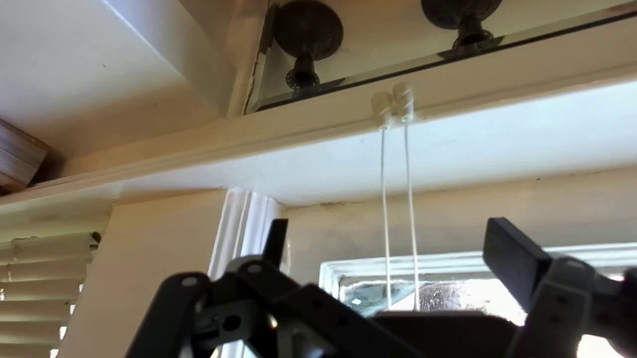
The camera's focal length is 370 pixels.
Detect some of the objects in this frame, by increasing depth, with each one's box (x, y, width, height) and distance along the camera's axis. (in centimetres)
1. white framed window: [319, 243, 318, 115]; 25.8 cm
2. white window blind: [0, 233, 97, 125]; 35.4 cm
3. dark metal candlestick: [273, 0, 70, 90]; 46.2 cm

